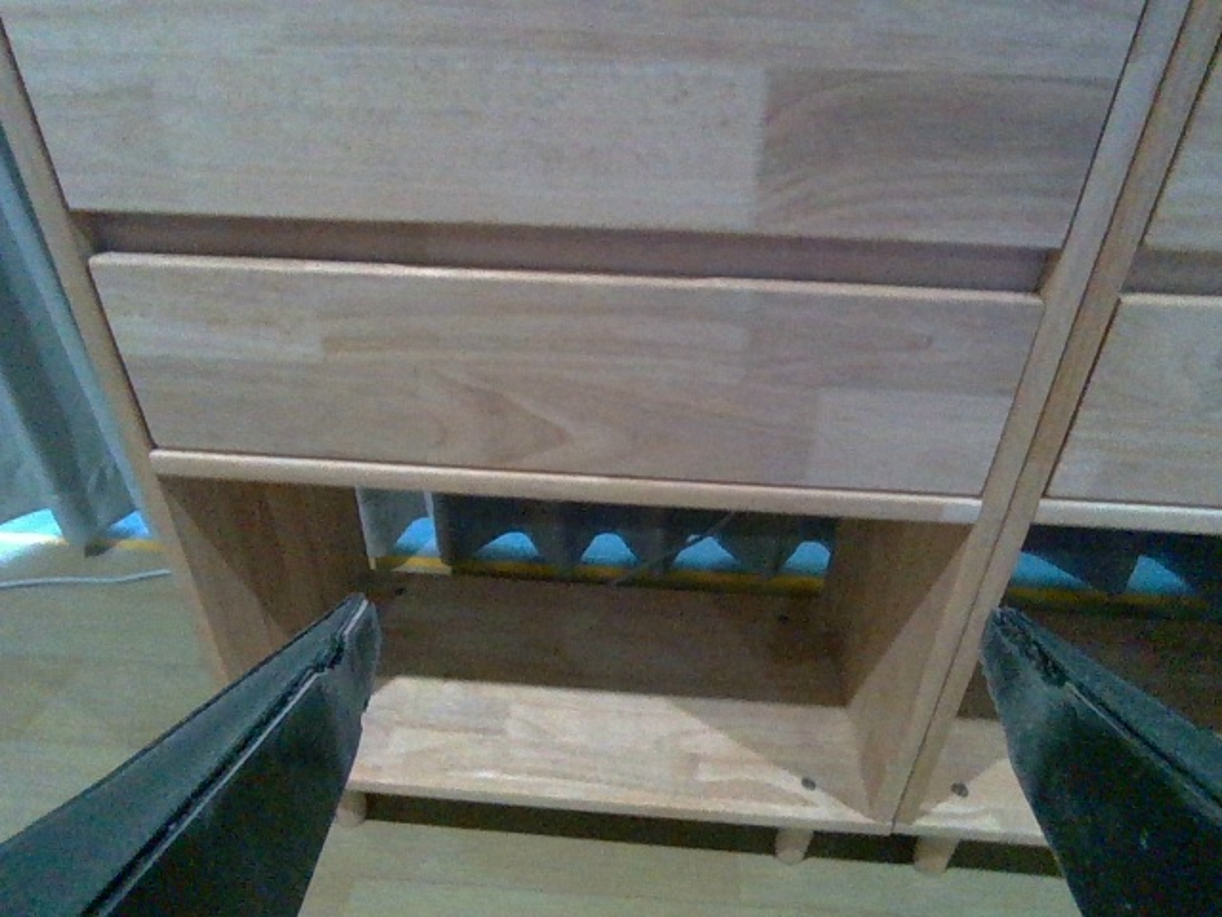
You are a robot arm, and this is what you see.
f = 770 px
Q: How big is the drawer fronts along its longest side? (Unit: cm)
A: Approximately 50.3 centimeters.
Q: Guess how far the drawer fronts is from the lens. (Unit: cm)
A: Somewhere near 42.1 centimeters.
